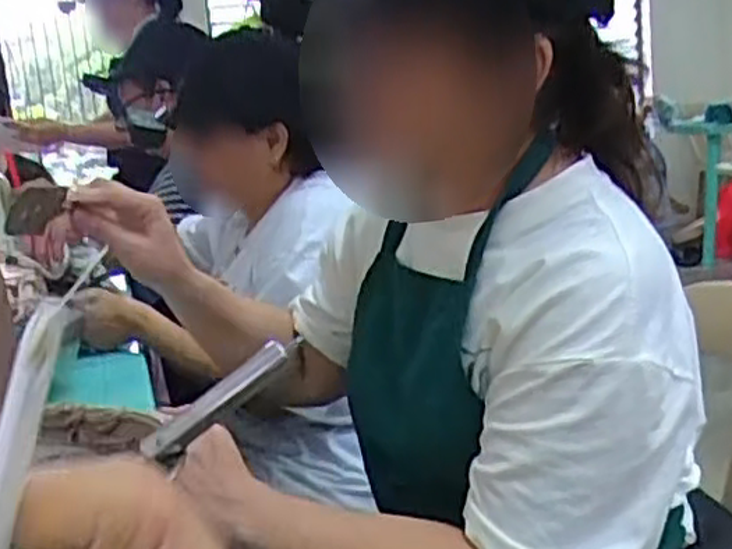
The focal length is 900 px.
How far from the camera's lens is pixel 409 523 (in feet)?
2.299

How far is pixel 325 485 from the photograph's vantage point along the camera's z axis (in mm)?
1248

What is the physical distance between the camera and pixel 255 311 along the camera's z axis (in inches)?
37.20

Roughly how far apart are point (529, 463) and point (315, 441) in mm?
655

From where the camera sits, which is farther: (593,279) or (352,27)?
(352,27)

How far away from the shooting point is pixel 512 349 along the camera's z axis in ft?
2.197

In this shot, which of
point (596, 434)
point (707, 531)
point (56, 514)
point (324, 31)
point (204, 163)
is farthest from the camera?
point (204, 163)

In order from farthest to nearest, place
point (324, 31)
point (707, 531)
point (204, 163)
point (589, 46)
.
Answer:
1. point (204, 163)
2. point (707, 531)
3. point (324, 31)
4. point (589, 46)

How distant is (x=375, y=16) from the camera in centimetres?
79.7

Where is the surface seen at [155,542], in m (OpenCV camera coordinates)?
(-0.046, 0.058, 0.196)

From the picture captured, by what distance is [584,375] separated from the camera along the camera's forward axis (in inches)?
25.29

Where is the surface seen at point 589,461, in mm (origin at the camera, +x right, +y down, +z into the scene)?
(163, 137, 648)

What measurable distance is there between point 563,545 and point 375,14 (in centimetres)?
47.4

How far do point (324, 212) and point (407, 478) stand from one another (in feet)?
1.761

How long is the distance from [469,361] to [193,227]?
0.831m

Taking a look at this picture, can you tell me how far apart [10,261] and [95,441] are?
0.780m

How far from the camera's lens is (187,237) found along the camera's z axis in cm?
147.7

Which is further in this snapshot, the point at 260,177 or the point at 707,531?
the point at 260,177

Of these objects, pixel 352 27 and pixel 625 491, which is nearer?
pixel 625 491

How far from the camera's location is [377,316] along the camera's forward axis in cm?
82.3

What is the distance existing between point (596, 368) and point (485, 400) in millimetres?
91

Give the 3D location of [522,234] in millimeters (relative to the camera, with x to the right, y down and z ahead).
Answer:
(124, -32, 708)

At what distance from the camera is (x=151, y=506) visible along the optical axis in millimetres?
197
